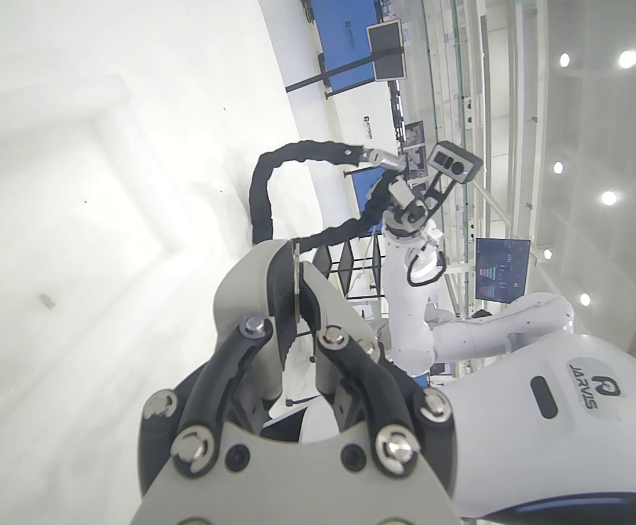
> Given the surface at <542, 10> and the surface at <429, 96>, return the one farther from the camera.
The surface at <429, 96>
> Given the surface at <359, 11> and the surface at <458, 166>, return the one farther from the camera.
The surface at <359, 11>
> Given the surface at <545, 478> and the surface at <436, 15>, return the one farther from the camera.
The surface at <436, 15>
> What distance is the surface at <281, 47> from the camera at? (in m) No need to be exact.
2.7 metres
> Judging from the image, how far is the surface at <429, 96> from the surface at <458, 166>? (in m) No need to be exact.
7.1 metres
